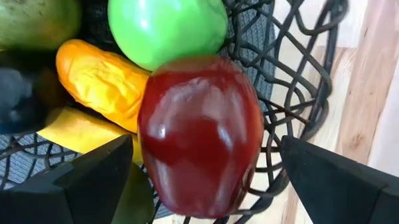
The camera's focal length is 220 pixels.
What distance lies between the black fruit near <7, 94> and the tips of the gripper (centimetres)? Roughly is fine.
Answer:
Roughly 13 centimetres
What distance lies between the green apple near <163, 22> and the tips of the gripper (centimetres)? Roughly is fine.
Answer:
Roughly 7 centimetres
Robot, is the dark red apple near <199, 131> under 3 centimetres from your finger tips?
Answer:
Yes
